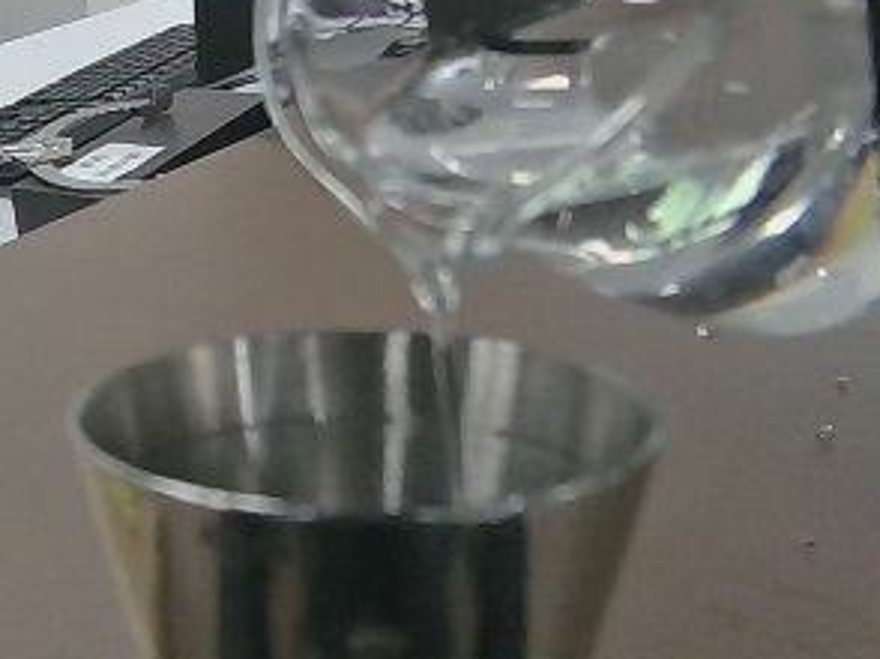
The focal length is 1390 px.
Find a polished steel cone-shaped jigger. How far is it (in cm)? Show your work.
Position in the image: (363, 555)
Endpoints: (127, 602), (603, 602)
Apparent size = 603 - 127 = 476 px
Actual size ~ 3.5 cm
Distance = focal length * actual size / apparent size = 1390 * 3.5 / 476 = 10.2 cm
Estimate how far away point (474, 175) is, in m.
0.15
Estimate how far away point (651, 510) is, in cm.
47.4
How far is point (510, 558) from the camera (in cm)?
9.6
